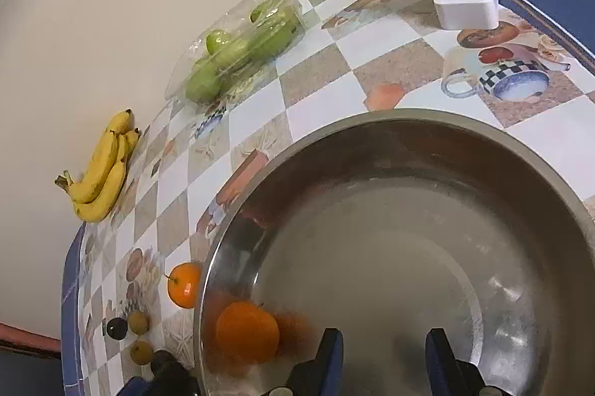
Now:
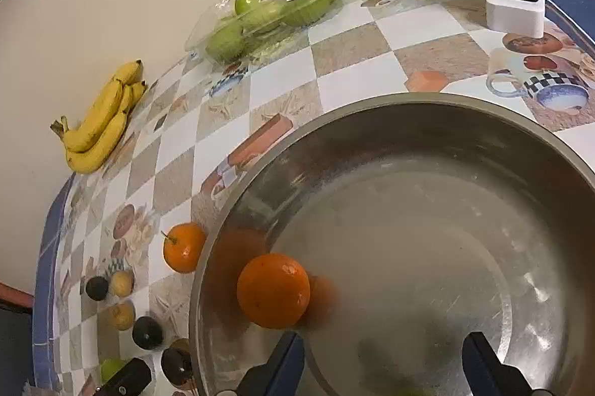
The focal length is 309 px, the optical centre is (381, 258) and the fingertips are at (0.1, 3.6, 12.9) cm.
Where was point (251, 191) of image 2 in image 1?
[232, 230]
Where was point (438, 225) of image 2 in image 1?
[403, 238]
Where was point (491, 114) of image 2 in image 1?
[437, 122]
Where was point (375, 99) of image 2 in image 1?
[333, 125]
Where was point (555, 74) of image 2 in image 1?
[512, 63]
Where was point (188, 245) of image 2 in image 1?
[189, 283]
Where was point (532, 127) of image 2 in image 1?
[479, 128]
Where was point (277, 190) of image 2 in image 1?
[255, 226]
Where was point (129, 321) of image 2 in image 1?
[147, 356]
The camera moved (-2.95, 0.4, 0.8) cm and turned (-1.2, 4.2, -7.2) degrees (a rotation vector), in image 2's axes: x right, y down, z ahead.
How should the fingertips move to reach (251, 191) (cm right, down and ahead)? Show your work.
Match in image 1: (232, 230)
Lens distortion: too large to triangulate
Depth by eye: about 16.9 cm
Right of the camera: about -7.7 cm
Down from the camera: about -3.9 cm
From the fingertips = (right, down, depth) - fingertips = (-7.7, -3.9, 16.9) - (0.1, 3.6, 12.9) = (-7.8, -7.5, 4.0) cm
Between the fingers? no
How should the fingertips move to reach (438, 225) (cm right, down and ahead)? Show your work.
Match in image 1: (403, 238)
Lens distortion: small
Without the rotation = (403, 238) rotated by (1.2, -4.2, 7.2) degrees = (383, 233)
Parallax in x = 383 - 438 = -55 px
Pixels from centre = 383 - 381 = 2 px
Depth = (focal length * move right - pixels from centre * move ahead) / parallax = (309 * (-2.95) - 2 * 0.8) / (-55) = (-911.55 - 1.6) / (-55) = -913.15 / (-55) = 16.6 cm
Right of the camera = (x - centre x) * depth / focal length = (438 - 381) * 16.6 / 309 = 3.1 cm
Down from the camera = (y - centre y) * depth / focal length = (225 - 258) * 16.6 / 309 = -1.8 cm
From the fingertips = (right, down, depth) - fingertips = (3.1, -1.8, 16.6) - (0.1, 3.6, 12.9) = (3.0, -5.4, 3.7) cm
Between the fingers? no
